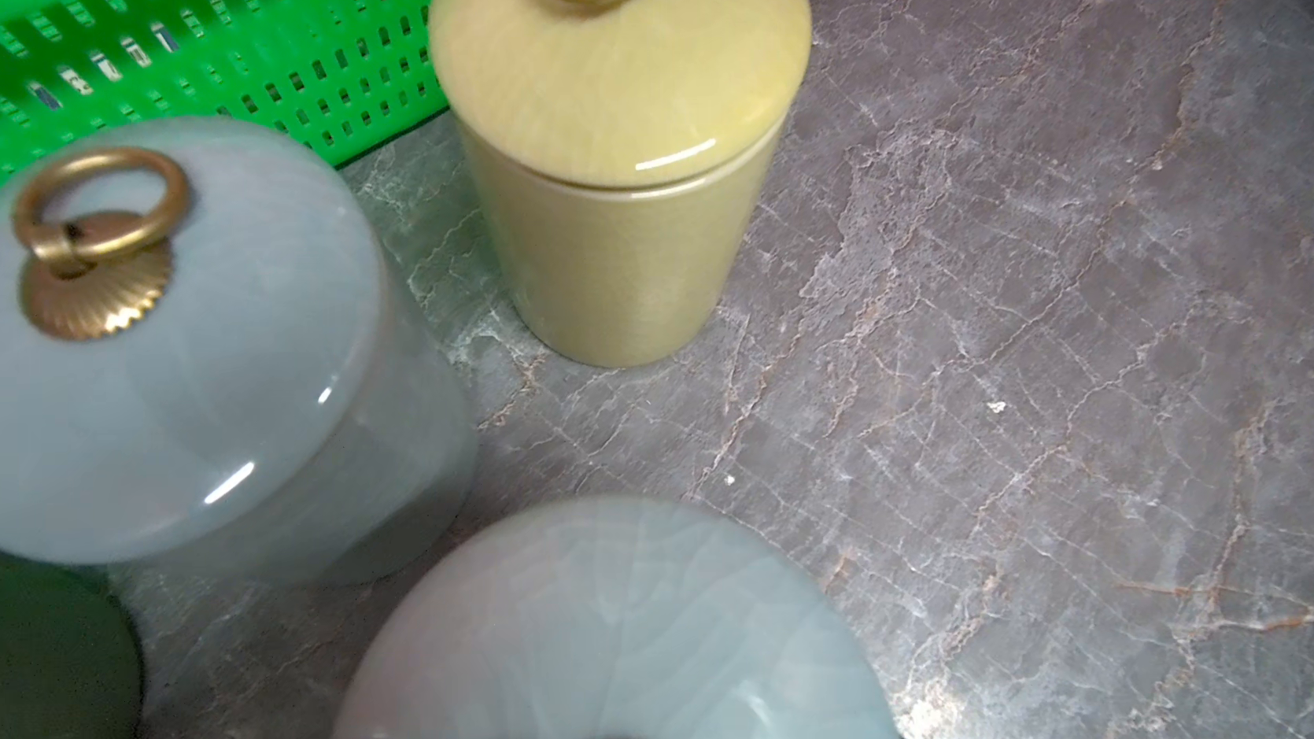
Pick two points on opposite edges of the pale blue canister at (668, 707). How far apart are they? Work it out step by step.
Physical size ~ 7.4 cm
Endpoints: (341, 707), (889, 707)
Size in the image = 889 - 341 = 548 px
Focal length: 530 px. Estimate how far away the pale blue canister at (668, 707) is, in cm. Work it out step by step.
Depth = focal length * physical size / size in the image = 530 * 7.4 / 548 = 7.2 cm
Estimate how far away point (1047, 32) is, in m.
0.230
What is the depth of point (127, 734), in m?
0.146
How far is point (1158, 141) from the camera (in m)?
0.214
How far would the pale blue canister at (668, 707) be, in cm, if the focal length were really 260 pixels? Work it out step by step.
Depth = focal length * physical size / size in the image = 260 * 7.4 / 548 = 3.5 cm
